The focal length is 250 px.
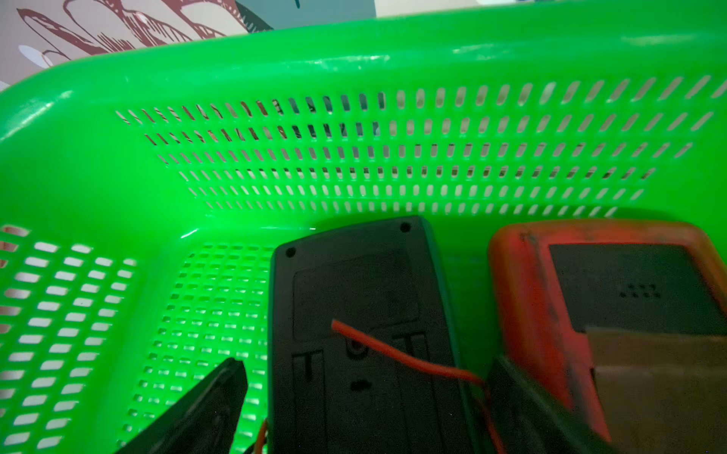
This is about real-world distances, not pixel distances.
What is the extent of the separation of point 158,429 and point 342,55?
114 millimetres

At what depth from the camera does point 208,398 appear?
79 millimetres

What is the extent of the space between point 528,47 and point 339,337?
4.54 inches

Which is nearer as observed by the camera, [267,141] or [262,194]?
[267,141]

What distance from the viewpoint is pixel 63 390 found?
0.12 meters

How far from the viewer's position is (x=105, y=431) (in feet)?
0.43

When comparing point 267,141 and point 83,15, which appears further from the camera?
point 83,15

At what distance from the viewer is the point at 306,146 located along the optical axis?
0.12 m

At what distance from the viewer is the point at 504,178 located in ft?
0.38

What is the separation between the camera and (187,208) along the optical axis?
159 mm

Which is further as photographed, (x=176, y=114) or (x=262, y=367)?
(x=262, y=367)

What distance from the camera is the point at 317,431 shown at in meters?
0.09

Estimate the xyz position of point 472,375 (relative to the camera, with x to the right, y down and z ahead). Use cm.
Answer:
(3.9, 5.1, 9.3)

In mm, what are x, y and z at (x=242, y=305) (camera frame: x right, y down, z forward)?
(-72, 44, 150)

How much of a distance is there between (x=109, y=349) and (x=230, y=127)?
13.4 centimetres

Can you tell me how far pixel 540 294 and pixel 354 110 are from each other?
0.10 meters

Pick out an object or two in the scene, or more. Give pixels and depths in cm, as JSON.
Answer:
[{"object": "orange-red multimeter", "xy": [523, 295], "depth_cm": 10.3}, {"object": "dark green multimeter", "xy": [362, 306], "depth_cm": 10.8}, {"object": "green basket", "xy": [354, 47], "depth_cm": 8.7}]

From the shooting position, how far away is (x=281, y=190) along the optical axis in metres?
0.14
